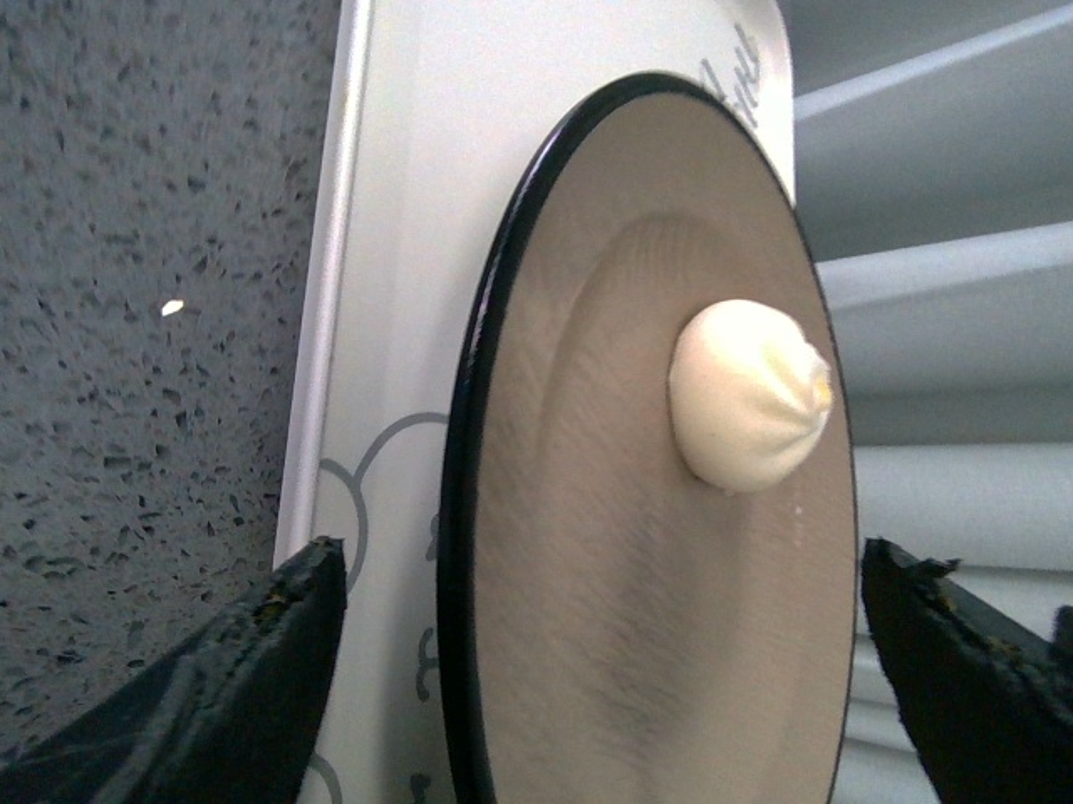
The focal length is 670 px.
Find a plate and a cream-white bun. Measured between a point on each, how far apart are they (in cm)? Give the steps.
Plate: at (646, 627), depth ≈ 18.3 cm
Cream-white bun: at (750, 384), depth ≈ 18.2 cm
Offset across the image ≈ 7.2 cm
Depth offset = 18.3 − 18.2 = 0.1 cm
Distance = √(offset across the image² + depth offset²) = √(7.2² + 0.1²) = 7.2 cm
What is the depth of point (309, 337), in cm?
13.1
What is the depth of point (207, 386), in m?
0.121
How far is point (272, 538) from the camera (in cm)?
12.8
